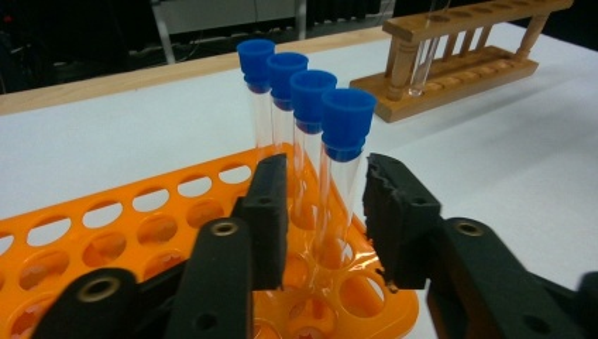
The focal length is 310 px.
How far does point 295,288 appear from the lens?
123mm

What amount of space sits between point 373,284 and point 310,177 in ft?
0.17

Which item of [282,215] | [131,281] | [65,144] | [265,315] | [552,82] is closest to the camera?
[131,281]

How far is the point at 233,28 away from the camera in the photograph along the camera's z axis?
6.847ft

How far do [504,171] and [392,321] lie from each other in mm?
197

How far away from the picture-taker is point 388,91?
0.30m

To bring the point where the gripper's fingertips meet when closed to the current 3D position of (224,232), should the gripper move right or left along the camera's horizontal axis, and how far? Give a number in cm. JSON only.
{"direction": "left", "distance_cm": 2.7}

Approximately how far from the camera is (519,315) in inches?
1.87

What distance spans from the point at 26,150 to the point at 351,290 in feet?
0.96

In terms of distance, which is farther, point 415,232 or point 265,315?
point 265,315

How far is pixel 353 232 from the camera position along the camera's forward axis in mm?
142

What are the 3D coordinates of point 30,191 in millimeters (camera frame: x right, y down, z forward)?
(-199, 16, 224)

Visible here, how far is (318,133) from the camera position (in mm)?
110

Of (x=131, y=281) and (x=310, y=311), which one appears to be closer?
(x=131, y=281)

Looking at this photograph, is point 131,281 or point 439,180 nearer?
point 131,281

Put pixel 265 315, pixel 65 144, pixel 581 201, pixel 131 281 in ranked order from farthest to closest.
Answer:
pixel 65 144 → pixel 581 201 → pixel 265 315 → pixel 131 281

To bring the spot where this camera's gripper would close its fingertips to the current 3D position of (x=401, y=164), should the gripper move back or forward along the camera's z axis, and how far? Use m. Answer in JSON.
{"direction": "back", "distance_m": 0.019}

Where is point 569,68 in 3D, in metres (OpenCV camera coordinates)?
(0.355, -0.134, 0.400)

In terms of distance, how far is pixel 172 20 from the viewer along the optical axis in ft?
4.93

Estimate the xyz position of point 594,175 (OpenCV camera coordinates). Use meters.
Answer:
(0.239, 0.005, 0.247)

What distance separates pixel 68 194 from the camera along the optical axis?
8.77 inches

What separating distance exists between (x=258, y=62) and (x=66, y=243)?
11.7 cm

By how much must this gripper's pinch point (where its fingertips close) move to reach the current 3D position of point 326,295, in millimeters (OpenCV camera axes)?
(1, 42, 7)

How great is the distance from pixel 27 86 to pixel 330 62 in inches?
53.18

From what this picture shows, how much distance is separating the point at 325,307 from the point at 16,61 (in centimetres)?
161.5

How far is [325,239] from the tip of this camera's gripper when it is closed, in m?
0.03

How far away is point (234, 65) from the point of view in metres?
0.43
